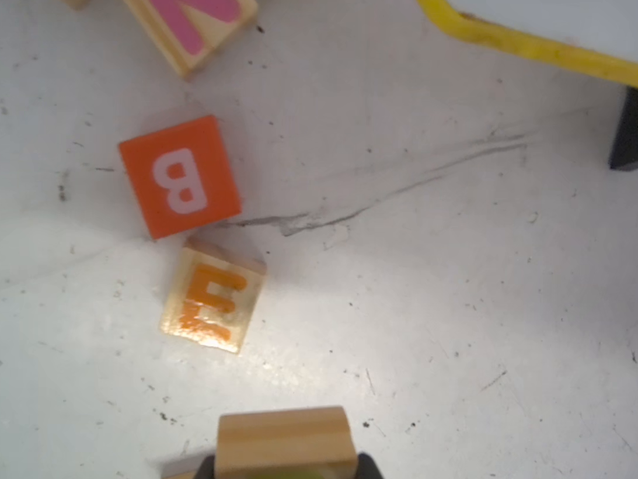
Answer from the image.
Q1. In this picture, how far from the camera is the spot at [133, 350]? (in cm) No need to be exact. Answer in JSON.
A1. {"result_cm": 14}

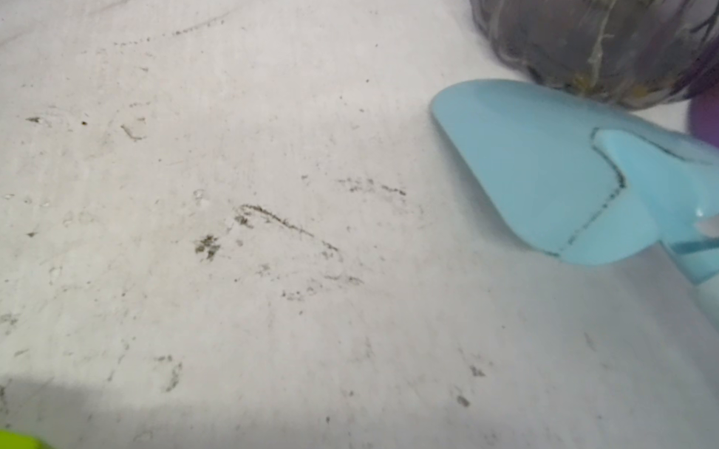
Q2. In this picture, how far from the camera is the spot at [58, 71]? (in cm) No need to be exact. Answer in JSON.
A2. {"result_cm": 18}

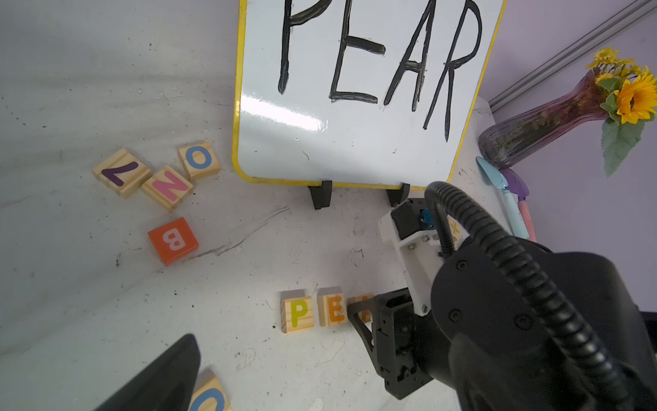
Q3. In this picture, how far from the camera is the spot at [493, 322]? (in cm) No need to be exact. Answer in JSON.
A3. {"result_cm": 11}

